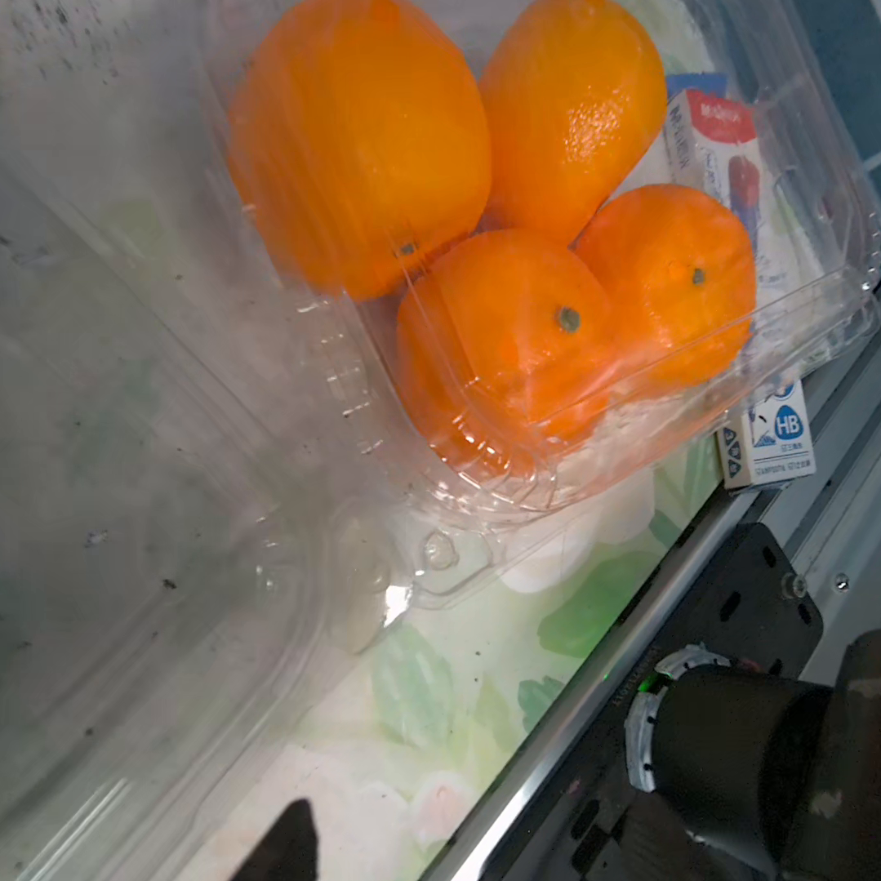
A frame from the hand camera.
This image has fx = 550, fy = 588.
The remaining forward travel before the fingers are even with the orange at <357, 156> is 0.096 m.
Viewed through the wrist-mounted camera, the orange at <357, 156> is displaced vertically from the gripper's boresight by 0.096 m up.
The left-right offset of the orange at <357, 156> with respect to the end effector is 0.029 m left.
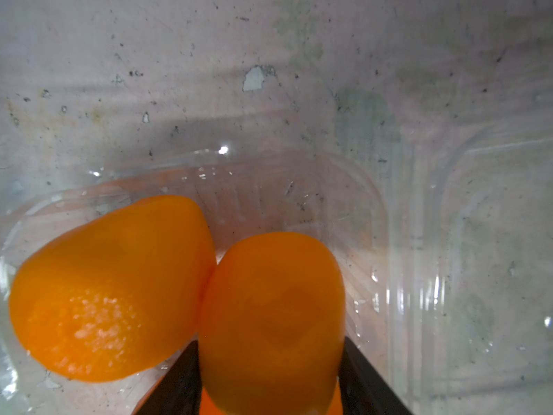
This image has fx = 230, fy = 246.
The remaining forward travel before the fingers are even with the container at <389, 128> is 0.070 m.
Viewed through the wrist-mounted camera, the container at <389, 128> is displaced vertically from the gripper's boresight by 0.070 m up.
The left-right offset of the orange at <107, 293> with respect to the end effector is 0.048 m left.
